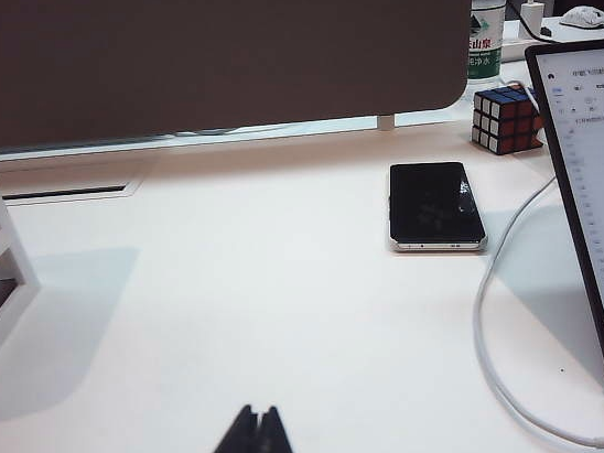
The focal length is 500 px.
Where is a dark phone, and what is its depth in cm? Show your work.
Position in the image: (435, 216)
Endpoints: (390, 206), (475, 206)
Size in the image = 475 - 390 = 85 px
Real size ≈ 7.5 cm
Depth = focal length * real size / size in the image = 500 * 7.5 / 85 = 44.1 cm
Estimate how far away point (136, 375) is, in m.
0.321
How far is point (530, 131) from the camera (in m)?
0.551
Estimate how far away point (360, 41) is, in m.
0.600
